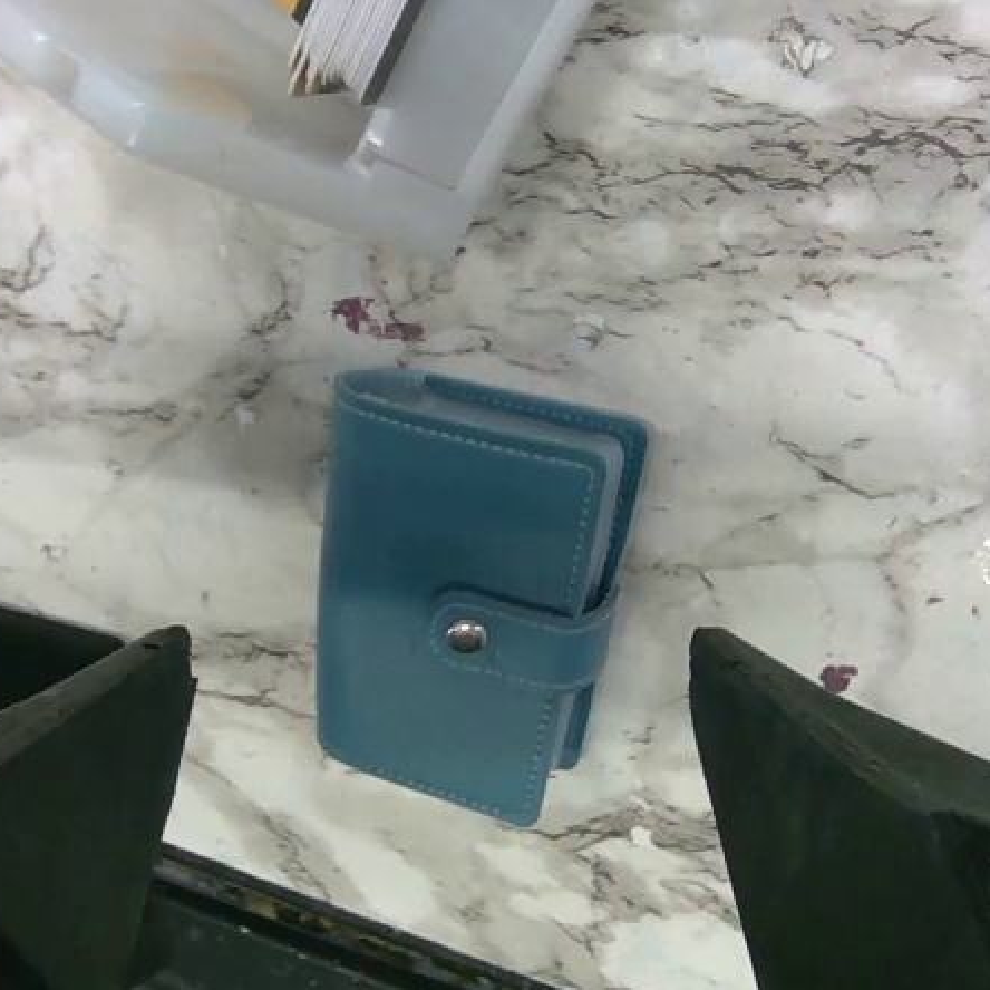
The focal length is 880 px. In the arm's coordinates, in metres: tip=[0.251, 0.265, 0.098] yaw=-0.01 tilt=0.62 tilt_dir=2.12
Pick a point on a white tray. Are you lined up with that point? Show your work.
White tray: at (201, 96)
Where the gripper would land, going straight down: (532, 544)
Error right in the image ≈ -0.044 m
Error up in the image ≈ 0.089 m
Image right, in the arm's axes = (cos(yaw), sin(yaw)) = (cos(-0.01), sin(-0.01)) = (1.000, -0.010)
Image up, in the arm's axes = (-sin(yaw), cos(yaw)) = (0.010, 1.000)
Move = error right * image right + error up * image up = -0.044 * (1.000, -0.010) + 0.089 * (0.010, 1.000) = (-0.043, 0.089) m
Goal = tip + move = (0.251, 0.265) + (-0.043, 0.089) = (0.208, 0.354) m
Distance to move = sqrt((-0.043)^2 + 0.089^2) = 0.099 m
Lined up (within 0.02 m)? 0.099 >= 0.02, so no
